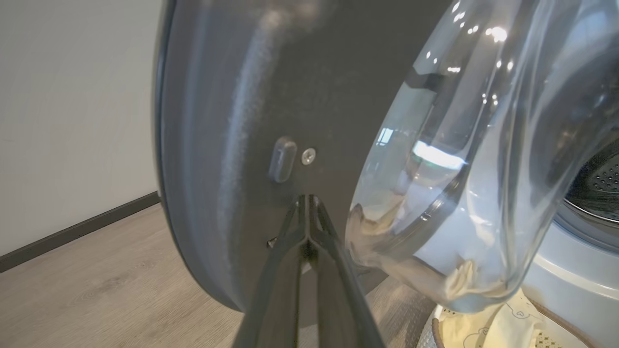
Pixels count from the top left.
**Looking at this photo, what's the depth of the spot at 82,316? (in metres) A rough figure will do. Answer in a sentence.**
Relative to the camera, the spot at 82,316 sits at a depth of 0.50 metres.

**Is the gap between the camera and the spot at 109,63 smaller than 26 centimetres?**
no

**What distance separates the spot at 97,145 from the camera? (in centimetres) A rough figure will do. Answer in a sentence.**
The spot at 97,145 is at a depth of 59 centimetres.

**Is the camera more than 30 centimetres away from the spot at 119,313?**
yes

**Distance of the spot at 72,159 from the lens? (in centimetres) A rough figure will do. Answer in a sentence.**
The range from the camera to the spot at 72,159 is 56 centimetres.

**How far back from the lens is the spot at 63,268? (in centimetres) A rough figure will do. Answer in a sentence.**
The spot at 63,268 lies at roughly 57 centimetres from the camera.

